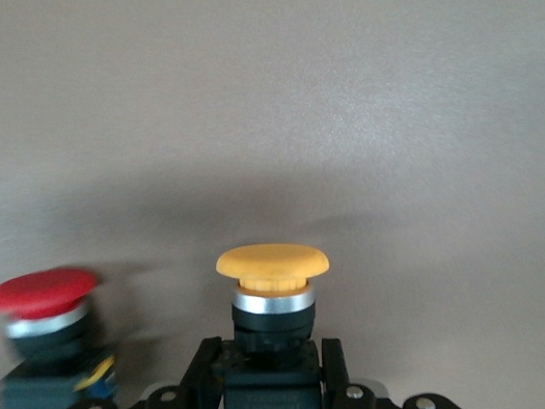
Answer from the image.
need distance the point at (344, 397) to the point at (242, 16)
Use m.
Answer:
About 0.154 m, straight-line.
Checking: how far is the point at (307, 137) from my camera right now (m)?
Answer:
Around 0.179 m.
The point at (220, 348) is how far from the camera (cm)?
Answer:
The point at (220, 348) sits about 15.5 cm away.
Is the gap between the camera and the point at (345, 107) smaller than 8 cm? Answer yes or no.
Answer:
no
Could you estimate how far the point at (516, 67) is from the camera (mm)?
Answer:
Roughly 170 mm from the viewpoint.
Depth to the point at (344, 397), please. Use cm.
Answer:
About 11.1 cm from the camera.
